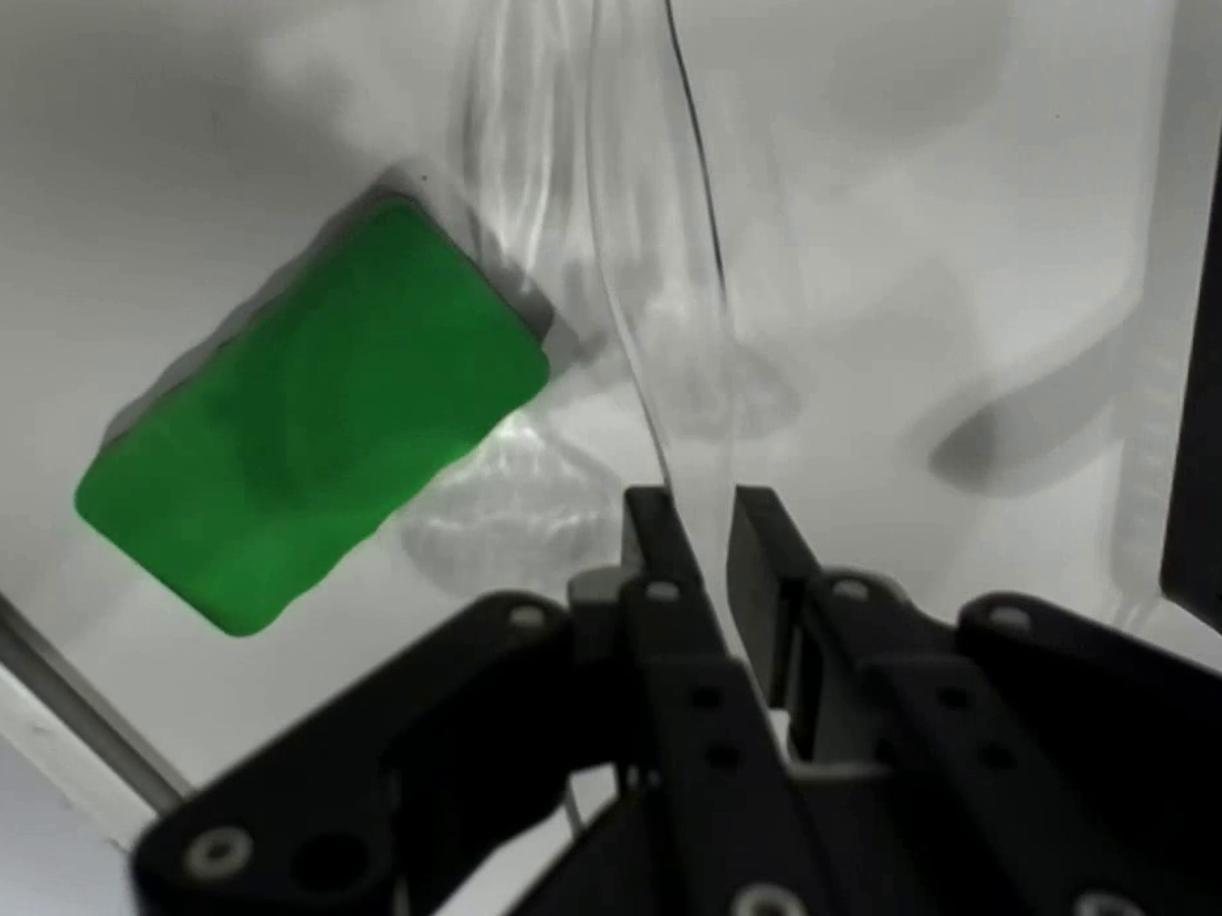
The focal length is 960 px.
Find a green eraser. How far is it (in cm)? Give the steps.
Location: (379, 369)
Edge pixels: (145, 567), (482, 275)
Span in the image = √((482 - 145)² + (567 - 275)²) = 446 px
Real span ≈ 10.7 cm
Distance = focal length · real span / span in the image = 960 · 10.7 / 446 = 23.0 cm
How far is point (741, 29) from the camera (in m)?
0.225
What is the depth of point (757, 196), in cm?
24.0
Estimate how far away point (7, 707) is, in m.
0.248
